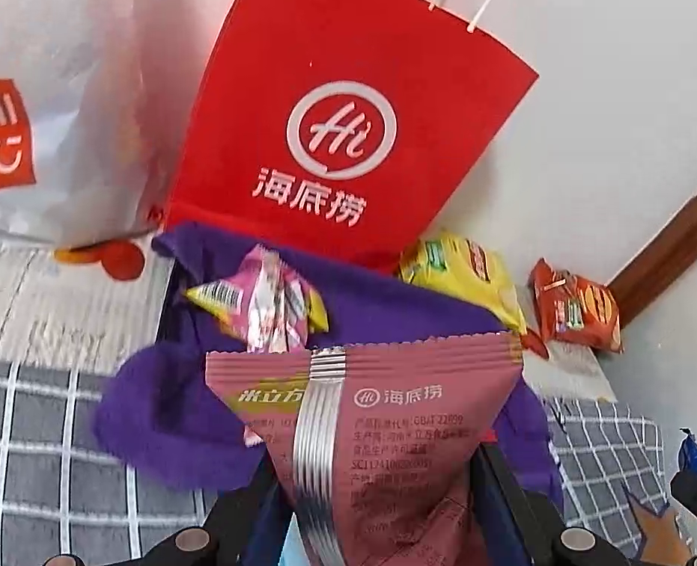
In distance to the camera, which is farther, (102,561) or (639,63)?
(639,63)

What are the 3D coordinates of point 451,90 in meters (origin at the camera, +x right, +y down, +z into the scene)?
(0.075, -0.148, 0.323)

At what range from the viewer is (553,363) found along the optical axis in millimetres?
546

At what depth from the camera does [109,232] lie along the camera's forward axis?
0.35m

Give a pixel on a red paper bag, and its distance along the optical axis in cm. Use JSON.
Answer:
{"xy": [347, 115], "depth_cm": 33.4}

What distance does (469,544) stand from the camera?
0.336ft

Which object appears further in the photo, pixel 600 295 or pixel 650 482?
pixel 600 295

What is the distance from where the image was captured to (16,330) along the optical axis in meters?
0.26

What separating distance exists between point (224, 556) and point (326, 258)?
0.36 meters

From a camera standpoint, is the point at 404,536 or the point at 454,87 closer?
the point at 404,536

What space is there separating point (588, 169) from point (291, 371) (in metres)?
0.56

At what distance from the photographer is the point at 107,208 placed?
33.3cm

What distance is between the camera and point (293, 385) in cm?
10.1

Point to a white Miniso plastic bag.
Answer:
(10, 78)

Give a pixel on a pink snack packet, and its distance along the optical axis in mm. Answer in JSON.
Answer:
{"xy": [385, 451], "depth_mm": 95}

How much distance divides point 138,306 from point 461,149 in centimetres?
28.6

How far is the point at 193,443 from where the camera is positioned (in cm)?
23.6

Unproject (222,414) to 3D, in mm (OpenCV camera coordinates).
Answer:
(-86, 87, 296)

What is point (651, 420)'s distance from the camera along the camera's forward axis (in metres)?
0.55

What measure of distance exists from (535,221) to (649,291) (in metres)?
0.27
